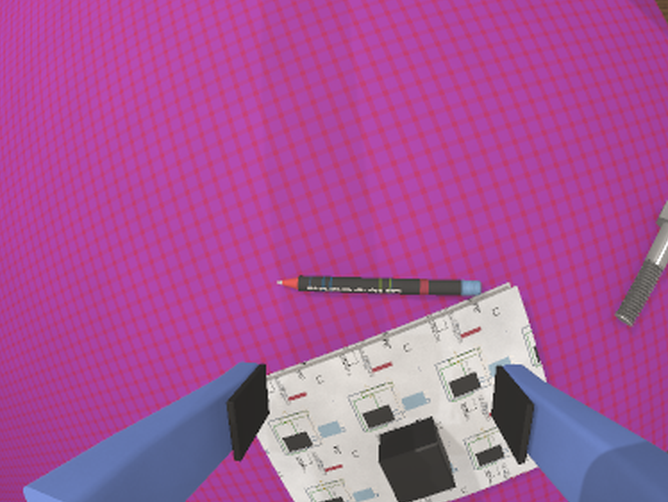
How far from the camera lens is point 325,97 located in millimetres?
243

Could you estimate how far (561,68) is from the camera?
22.0 centimetres

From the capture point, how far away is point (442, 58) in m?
0.232

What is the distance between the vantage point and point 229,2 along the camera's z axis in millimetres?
249

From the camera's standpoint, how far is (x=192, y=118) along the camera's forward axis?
10.10 inches

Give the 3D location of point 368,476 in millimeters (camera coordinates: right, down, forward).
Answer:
(21, 148, 234)

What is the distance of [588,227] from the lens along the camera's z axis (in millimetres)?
224

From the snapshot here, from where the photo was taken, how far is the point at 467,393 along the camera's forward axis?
0.223 metres

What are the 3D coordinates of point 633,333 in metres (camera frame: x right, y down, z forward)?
(0.209, 0.057, 0.221)

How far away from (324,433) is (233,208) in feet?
0.512

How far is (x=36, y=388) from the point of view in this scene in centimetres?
29.3

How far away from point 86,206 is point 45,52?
16.9 centimetres

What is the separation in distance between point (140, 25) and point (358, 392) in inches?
12.47
